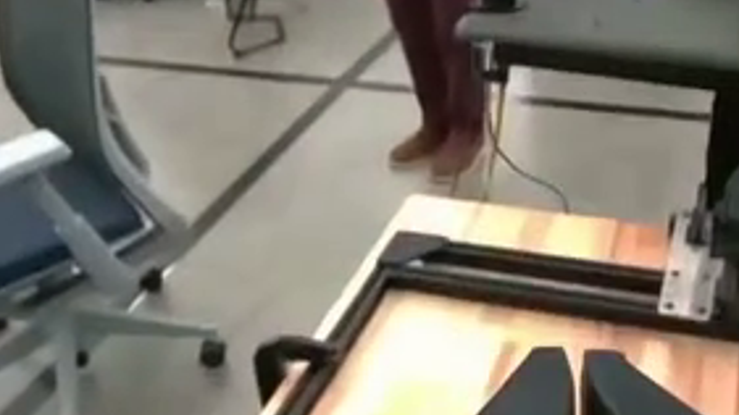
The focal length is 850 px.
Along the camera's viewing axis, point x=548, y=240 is 92.8 centimetres out.
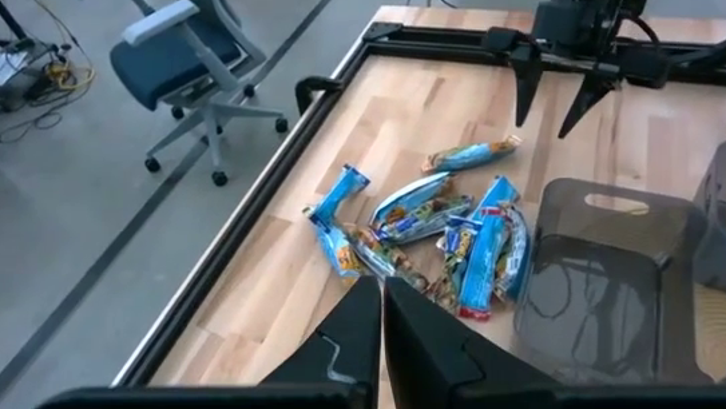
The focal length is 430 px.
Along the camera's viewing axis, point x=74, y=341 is 146.2 centimetres out.
